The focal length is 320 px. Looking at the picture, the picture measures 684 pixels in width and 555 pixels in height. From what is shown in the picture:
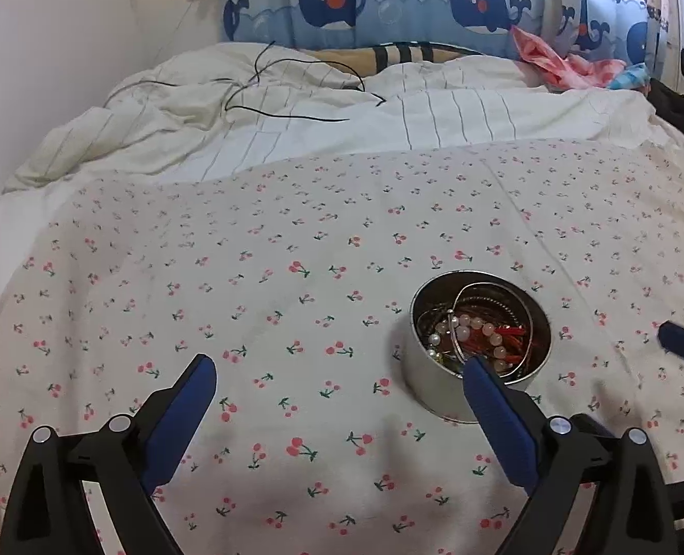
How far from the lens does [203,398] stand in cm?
10.1

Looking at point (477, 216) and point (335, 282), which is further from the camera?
point (477, 216)

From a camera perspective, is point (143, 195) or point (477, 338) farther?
point (143, 195)

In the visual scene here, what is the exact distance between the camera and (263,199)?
0.39 m

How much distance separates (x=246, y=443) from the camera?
0.590ft

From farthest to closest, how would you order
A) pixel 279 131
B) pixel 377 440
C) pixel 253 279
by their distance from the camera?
pixel 279 131 > pixel 253 279 > pixel 377 440

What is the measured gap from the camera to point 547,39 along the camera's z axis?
634 millimetres

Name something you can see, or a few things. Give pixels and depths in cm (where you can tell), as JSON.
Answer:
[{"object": "cherry-print bedsheet", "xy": [287, 295], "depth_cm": 26.2}, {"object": "black cable", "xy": [288, 117]}, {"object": "round metal tin", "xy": [429, 386], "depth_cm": 17.8}, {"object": "rumpled striped duvet", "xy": [391, 115], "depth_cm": 52.4}]

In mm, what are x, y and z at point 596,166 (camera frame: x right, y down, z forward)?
(404, -172, 358)

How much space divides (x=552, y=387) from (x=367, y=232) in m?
0.23

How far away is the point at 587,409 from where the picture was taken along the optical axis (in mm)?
157

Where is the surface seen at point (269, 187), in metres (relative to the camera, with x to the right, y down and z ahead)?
(-0.099, -0.122, 0.414)

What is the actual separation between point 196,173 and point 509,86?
813 millimetres

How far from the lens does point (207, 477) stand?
0.533 ft

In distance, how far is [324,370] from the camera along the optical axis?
0.21 meters

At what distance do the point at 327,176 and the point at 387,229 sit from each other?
0.483ft

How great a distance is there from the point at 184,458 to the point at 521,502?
0.715ft

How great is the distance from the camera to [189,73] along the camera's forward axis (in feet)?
1.92
